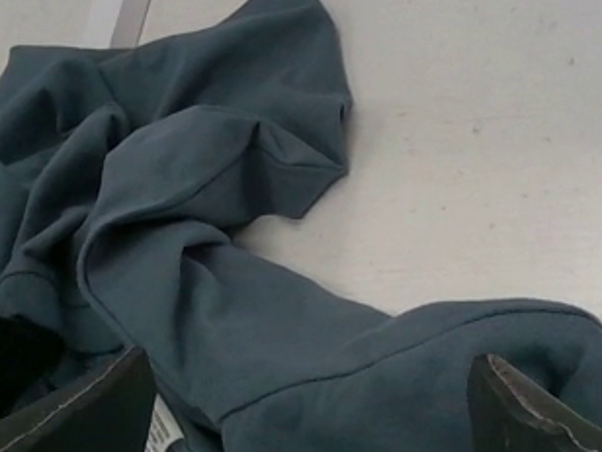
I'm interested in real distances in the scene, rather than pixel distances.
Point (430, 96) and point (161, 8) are 8.6in apart.
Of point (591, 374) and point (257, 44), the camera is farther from point (257, 44).
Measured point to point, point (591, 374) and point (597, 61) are 6.4in apart.
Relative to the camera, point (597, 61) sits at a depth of 12.5in.
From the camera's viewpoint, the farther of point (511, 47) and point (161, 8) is point (161, 8).
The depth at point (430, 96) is 13.9in.
